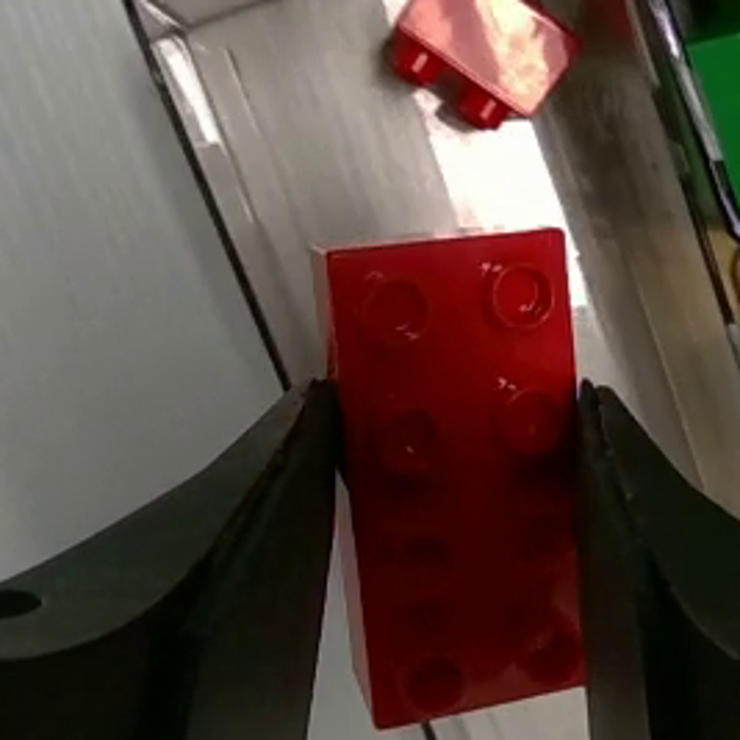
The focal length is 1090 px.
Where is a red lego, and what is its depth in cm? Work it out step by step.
Position in the image: (444, 328)
Edges: (439, 240), (481, 707)
Span in pixels = √((481 − 439)² + (707 − 240)²) = 469 px
Physical span ≈ 6.2 cm
Distance from the camera = focal length × physical span ÷ span in pixels = 1090 × 6.2 ÷ 469 = 14.4 cm
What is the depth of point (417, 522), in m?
0.14
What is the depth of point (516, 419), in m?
0.14
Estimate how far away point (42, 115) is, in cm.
22.6
